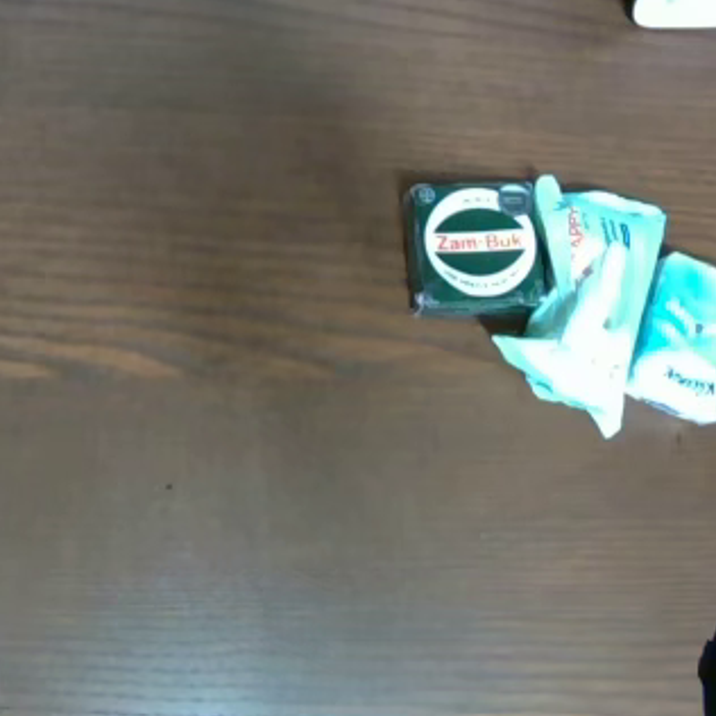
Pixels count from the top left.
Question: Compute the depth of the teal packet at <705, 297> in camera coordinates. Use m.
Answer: 0.365 m

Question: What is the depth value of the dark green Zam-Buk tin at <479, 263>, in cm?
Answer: 36.1 cm

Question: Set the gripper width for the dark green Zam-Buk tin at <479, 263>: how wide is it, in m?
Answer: 0.064 m

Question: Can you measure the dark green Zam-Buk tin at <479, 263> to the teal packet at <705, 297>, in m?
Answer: 0.115 m

